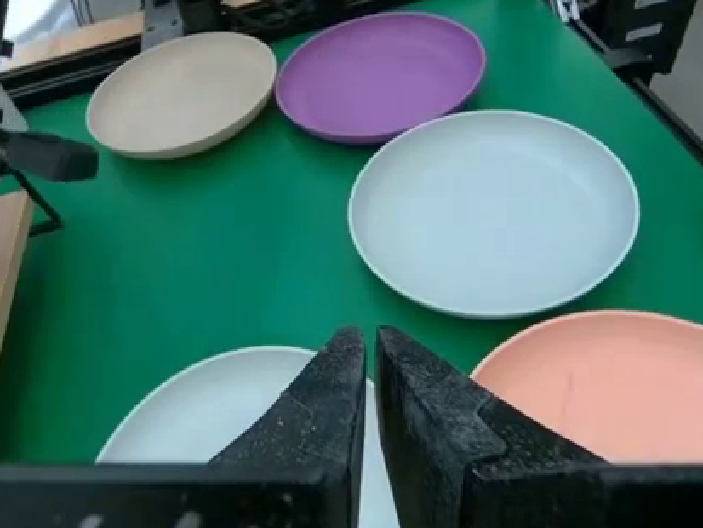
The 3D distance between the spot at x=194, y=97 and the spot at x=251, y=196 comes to 6.8 inches.
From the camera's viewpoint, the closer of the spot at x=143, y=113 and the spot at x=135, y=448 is the spot at x=135, y=448.
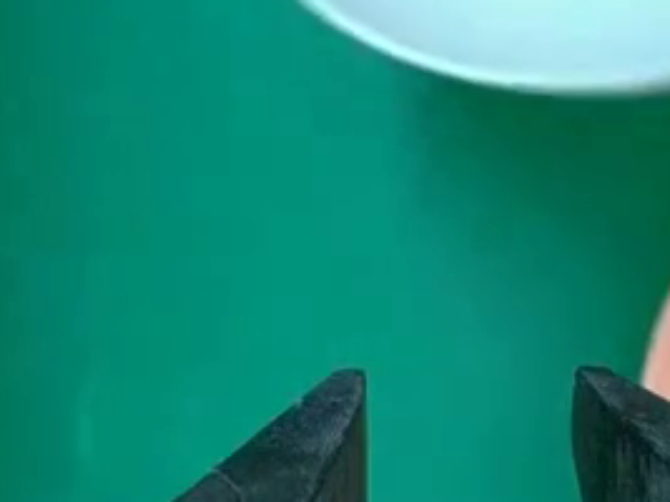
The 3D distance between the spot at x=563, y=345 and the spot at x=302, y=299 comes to 3.5 inches.
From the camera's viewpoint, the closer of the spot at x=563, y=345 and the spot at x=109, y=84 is the spot at x=563, y=345.
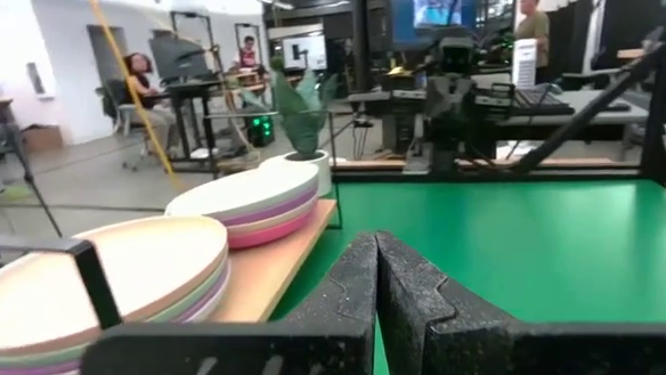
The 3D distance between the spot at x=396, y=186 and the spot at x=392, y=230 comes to 7.9 inches.
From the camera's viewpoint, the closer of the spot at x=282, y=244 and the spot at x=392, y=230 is the spot at x=282, y=244.
